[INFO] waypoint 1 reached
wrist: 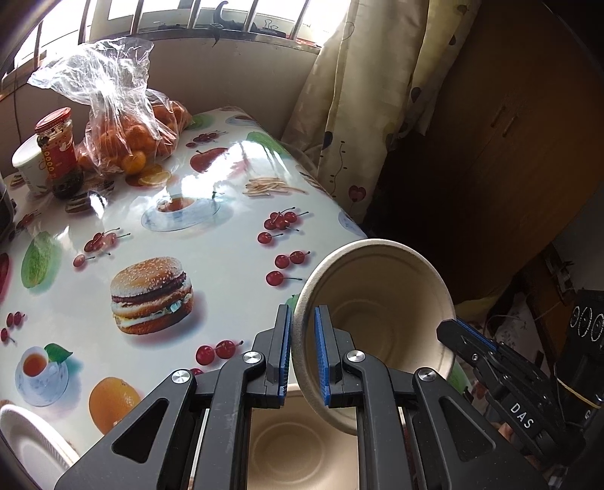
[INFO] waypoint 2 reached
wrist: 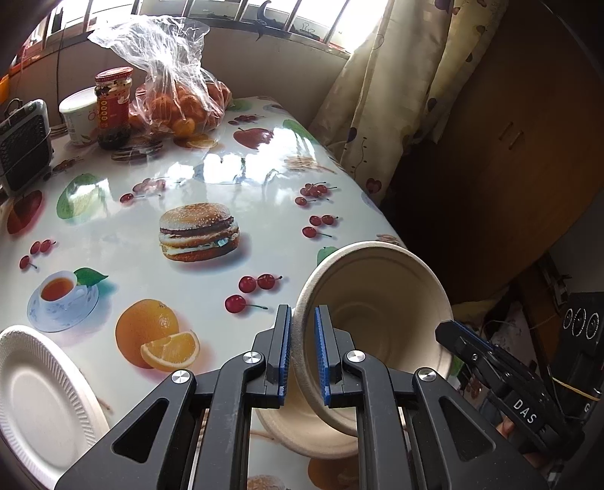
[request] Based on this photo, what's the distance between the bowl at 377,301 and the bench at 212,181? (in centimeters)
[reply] 26.2 centimetres
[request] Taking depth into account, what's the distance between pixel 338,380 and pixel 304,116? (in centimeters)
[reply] 79.7 centimetres
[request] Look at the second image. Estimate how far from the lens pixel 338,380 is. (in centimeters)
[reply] 7.2 centimetres
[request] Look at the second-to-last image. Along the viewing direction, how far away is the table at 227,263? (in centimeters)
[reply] 25.2 centimetres
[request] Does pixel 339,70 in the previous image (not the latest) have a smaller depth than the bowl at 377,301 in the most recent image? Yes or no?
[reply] no
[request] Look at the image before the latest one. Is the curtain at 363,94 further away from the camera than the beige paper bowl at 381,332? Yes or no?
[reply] yes
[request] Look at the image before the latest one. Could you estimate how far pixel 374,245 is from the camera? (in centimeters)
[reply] 15.2 centimetres
